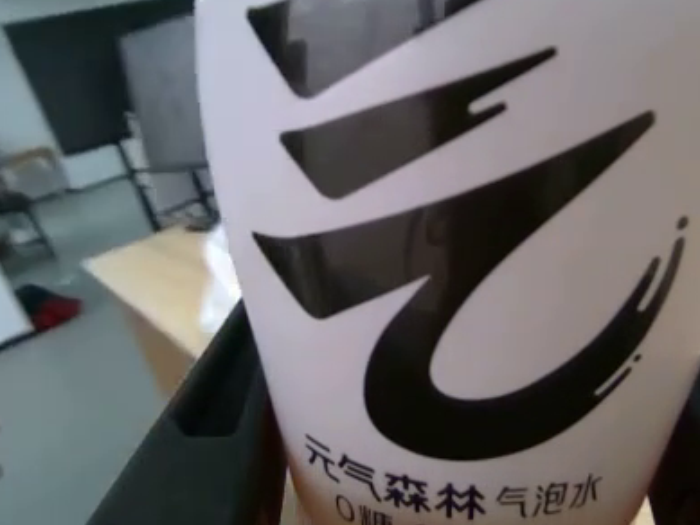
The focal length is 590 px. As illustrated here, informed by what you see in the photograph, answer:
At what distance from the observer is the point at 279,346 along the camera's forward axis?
0.072 meters

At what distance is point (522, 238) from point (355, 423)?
0.031 metres

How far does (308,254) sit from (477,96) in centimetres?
2.3

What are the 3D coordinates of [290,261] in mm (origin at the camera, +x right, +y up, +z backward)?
(-6, 0, -63)

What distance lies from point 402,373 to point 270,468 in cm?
3.3

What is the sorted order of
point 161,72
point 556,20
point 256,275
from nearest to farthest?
point 556,20, point 256,275, point 161,72

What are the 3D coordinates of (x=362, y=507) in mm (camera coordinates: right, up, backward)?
(2, -32, -77)

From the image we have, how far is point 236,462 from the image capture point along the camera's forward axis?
0.077m

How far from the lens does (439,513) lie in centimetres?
7.2

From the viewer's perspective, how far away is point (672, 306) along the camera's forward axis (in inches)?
2.32

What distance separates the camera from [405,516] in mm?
74

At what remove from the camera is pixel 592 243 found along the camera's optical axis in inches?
2.12

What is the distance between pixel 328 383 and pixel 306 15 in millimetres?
39

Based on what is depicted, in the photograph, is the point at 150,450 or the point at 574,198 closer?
the point at 574,198

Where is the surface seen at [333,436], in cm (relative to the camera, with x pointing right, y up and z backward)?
(-0.2, -2.2, -7.3)

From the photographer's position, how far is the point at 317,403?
0.236ft

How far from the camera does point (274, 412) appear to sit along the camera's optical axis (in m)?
0.085

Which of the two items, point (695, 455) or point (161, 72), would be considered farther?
point (161, 72)

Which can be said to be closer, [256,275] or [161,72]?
[256,275]

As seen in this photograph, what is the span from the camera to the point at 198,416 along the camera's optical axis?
0.087 meters

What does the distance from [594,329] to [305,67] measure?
0.124 feet

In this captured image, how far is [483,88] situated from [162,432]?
62mm

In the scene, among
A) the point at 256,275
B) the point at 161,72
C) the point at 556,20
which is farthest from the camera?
the point at 161,72
